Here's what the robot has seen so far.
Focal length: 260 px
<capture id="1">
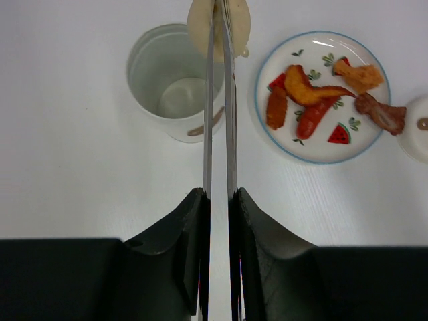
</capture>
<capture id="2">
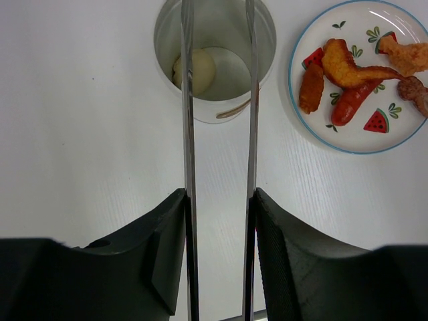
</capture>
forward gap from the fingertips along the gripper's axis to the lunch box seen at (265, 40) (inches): 6
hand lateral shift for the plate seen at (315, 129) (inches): 5 to the right
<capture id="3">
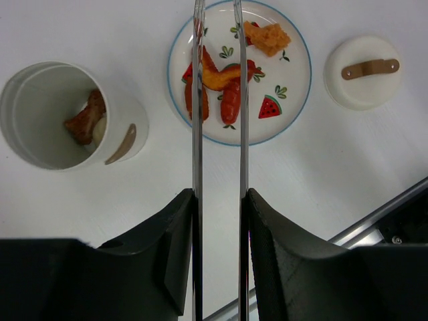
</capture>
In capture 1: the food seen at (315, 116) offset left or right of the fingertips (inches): 5 to the right
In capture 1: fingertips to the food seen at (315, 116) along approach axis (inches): 8
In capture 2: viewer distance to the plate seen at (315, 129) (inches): 14
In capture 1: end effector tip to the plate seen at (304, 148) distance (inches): 11
